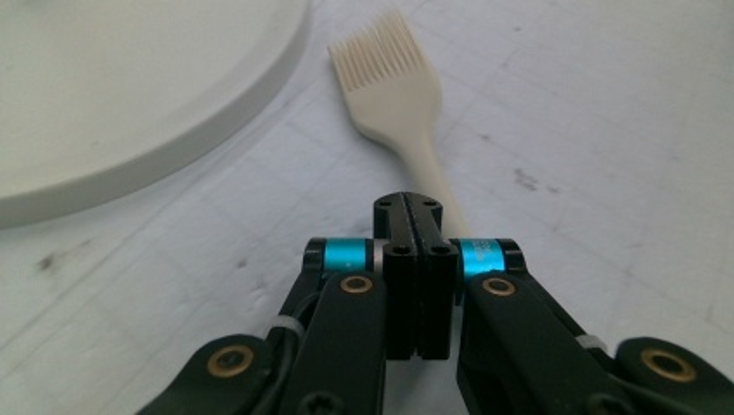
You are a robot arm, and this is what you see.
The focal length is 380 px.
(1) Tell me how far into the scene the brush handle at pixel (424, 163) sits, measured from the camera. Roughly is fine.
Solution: Looks like 0.12 metres.
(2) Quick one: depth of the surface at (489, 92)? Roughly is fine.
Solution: Roughly 0.15 metres from the viewpoint.
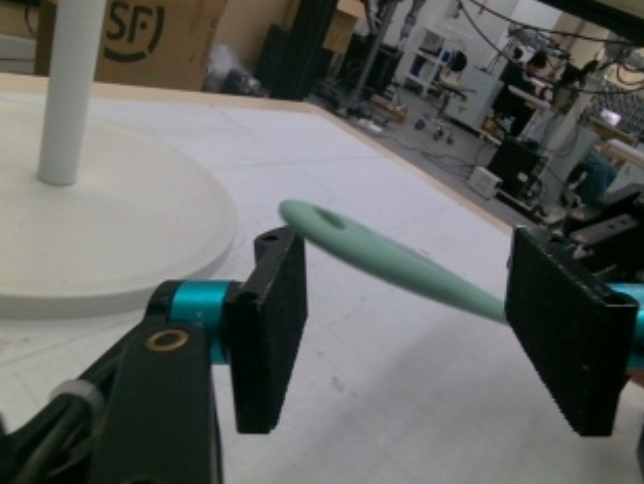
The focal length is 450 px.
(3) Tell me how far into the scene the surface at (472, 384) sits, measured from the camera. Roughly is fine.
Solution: Looks like 0.27 metres.
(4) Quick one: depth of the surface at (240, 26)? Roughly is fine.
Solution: Roughly 3.06 metres from the viewpoint.
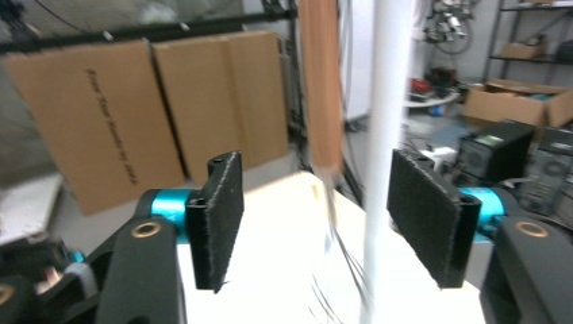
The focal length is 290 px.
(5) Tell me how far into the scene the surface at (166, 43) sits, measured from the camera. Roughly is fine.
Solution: Looks like 1.67 metres.
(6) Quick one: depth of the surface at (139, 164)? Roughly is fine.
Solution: Roughly 1.83 metres from the viewpoint.
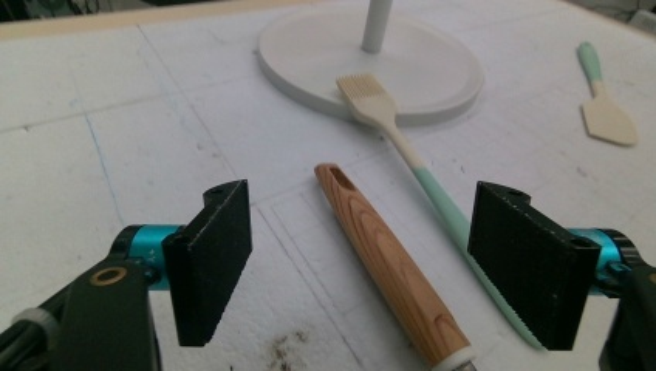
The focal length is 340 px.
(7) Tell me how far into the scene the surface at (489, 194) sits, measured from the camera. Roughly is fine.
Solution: Looks like 0.10 metres.
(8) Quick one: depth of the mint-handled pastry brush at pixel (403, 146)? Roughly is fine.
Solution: Roughly 0.22 metres from the viewpoint.
